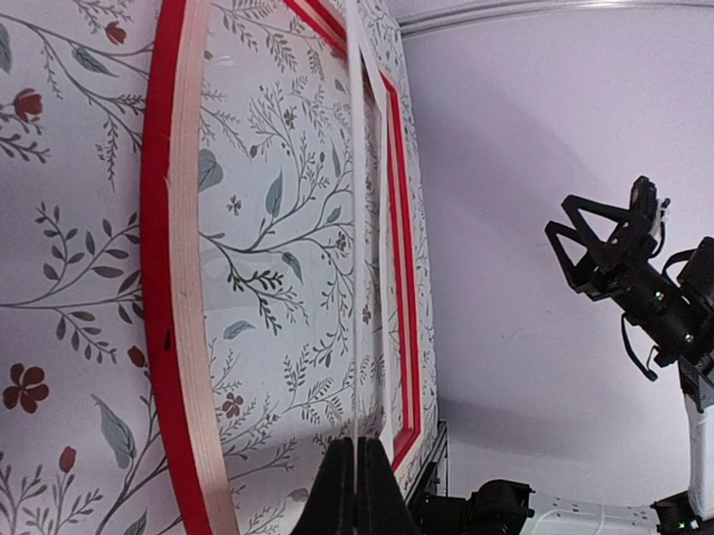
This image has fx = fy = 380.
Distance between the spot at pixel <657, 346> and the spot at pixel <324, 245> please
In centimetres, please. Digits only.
37.3
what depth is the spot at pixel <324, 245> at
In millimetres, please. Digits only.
275
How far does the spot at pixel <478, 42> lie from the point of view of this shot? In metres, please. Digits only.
0.579
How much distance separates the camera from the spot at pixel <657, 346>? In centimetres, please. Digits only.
31.8
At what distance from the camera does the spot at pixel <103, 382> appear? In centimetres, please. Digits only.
11.3
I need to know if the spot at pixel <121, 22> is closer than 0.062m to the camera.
No
